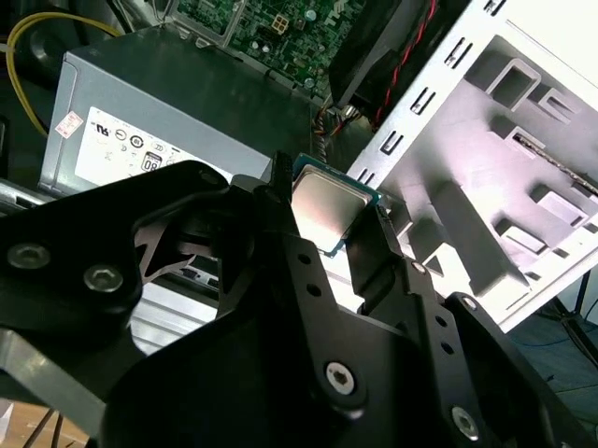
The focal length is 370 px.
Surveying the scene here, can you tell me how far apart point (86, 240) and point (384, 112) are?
0.139 meters

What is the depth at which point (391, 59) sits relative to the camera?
16.3cm

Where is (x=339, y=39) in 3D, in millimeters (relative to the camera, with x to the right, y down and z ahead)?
(32, -142, 287)

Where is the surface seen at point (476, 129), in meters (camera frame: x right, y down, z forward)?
(0.162, -0.084, 0.332)

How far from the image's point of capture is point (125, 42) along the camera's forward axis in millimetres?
207

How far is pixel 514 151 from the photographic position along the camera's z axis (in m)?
0.342

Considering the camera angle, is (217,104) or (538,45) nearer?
(217,104)

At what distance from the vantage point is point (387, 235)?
13.3cm

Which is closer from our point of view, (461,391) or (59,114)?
(461,391)

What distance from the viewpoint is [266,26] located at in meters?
0.283

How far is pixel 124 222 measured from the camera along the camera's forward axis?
79 mm

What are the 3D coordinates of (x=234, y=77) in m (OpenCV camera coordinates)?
(-0.045, -0.104, 0.264)

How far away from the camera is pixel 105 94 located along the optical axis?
0.175 m

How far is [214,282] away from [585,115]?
34.5cm

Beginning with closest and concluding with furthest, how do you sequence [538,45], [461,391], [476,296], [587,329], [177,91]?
[461,391]
[177,91]
[476,296]
[538,45]
[587,329]

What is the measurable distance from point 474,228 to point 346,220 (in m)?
0.198

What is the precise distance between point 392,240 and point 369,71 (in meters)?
0.084

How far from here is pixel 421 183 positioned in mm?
364

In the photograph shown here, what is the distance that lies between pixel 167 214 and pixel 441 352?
0.071 meters

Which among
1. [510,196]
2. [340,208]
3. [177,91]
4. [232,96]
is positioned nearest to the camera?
[340,208]

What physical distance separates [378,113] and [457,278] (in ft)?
1.062

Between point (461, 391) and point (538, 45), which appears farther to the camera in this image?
point (538, 45)

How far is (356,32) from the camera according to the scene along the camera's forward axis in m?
0.231
